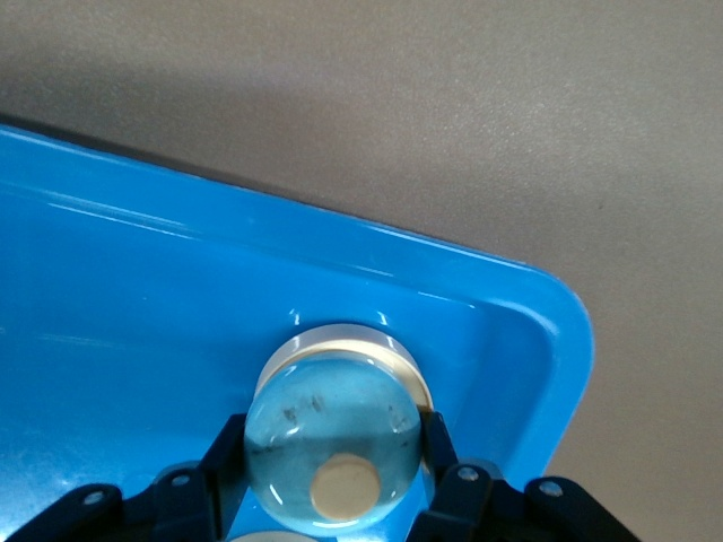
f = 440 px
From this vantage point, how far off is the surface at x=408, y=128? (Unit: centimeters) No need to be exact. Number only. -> 14
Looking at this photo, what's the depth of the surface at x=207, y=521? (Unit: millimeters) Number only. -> 90
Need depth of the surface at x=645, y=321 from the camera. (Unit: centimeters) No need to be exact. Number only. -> 17
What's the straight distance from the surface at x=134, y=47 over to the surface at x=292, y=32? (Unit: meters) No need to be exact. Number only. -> 0.05
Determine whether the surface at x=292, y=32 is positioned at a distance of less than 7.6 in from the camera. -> yes
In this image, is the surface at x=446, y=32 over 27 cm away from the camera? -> no
